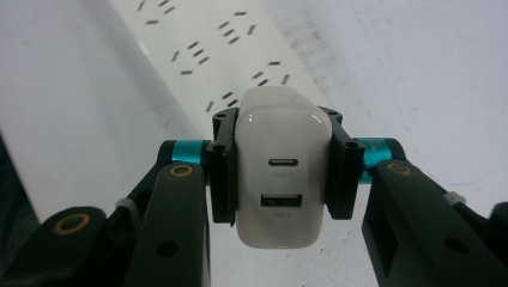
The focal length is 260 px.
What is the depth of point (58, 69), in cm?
20.2
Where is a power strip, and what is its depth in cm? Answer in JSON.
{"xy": [213, 46], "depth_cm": 17.7}
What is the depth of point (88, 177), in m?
0.20
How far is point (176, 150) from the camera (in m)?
0.09
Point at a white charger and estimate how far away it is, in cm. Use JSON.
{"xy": [283, 129], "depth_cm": 8.9}
